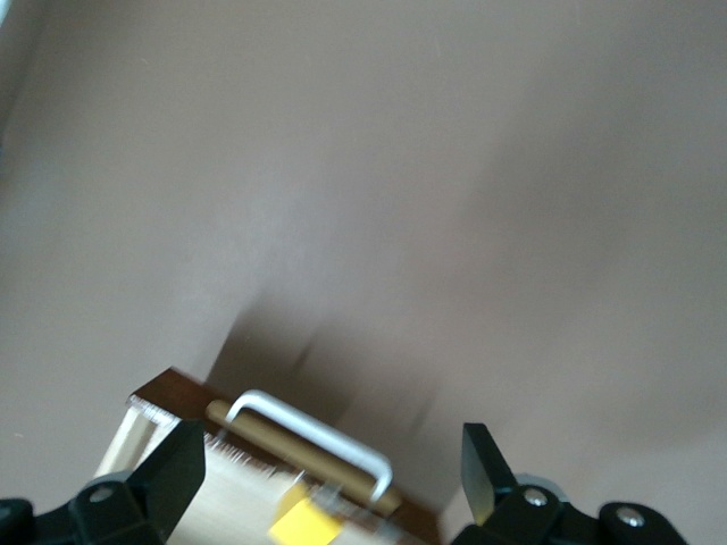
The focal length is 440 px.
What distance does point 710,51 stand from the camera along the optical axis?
0.465m

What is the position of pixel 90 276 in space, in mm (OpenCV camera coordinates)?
(-349, 3, 551)

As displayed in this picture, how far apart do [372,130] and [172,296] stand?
320mm

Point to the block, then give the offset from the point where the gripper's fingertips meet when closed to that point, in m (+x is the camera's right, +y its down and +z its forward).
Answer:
(303,525), offset (-0.049, 0.181, 0.255)

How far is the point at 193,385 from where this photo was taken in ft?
1.479

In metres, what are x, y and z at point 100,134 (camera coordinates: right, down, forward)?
(-0.316, -0.166, 0.518)

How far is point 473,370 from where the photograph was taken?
0.546 metres

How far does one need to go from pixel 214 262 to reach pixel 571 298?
17.11 inches

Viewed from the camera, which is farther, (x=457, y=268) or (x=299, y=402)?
(x=299, y=402)

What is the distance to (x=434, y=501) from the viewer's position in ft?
1.905

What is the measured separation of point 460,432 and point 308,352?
0.220 meters

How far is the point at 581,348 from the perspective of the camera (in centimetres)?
53.3

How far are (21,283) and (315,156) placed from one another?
0.414 m

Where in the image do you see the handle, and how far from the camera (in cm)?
(312, 429), 41.3 cm

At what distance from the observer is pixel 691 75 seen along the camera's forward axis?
1.543ft

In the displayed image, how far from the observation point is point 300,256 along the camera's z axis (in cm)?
53.1

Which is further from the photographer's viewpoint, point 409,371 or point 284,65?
point 409,371

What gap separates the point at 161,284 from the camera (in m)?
0.548
